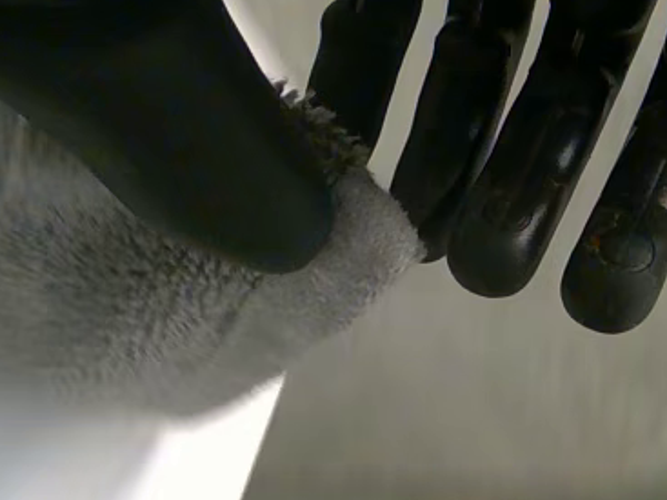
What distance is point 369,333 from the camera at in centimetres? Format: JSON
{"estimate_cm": 77.2}
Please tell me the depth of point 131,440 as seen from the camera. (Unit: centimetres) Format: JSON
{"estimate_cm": 29.0}
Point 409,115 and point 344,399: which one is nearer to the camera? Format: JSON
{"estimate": "point 409,115"}
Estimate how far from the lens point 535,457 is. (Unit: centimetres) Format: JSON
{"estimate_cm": 81.2}
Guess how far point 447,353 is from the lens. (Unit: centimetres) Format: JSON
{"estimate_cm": 76.7}
